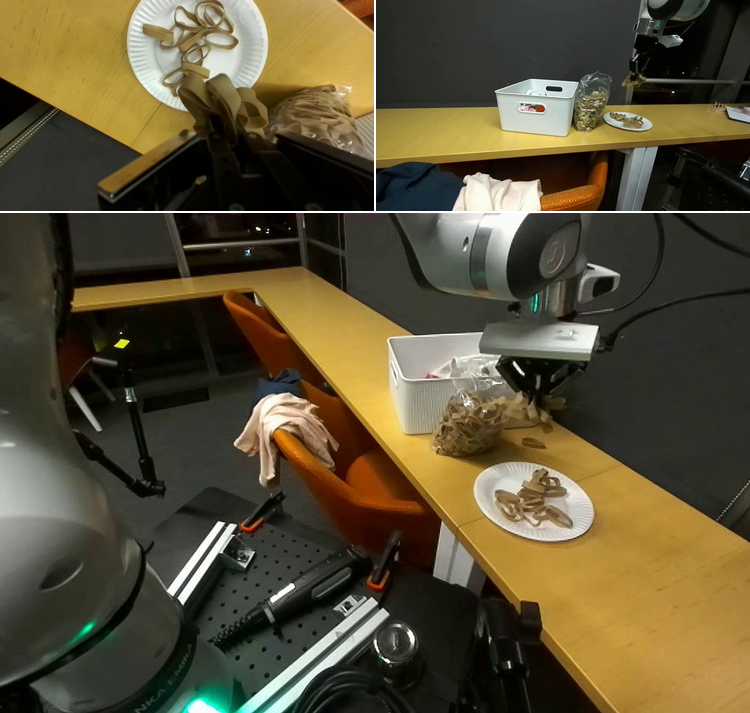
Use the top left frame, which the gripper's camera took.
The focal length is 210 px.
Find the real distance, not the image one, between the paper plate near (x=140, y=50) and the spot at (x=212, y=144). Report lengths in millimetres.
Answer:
I'd say 292mm.
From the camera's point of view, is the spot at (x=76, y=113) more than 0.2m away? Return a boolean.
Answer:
true
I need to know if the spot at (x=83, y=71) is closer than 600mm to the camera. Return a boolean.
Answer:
true
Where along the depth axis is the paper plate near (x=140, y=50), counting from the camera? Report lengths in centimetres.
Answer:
I'd say 36.5cm.
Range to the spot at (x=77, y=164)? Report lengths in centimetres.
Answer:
The spot at (x=77, y=164) sits about 46.9cm away.
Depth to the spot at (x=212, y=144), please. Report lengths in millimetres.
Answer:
It's about 114mm away.
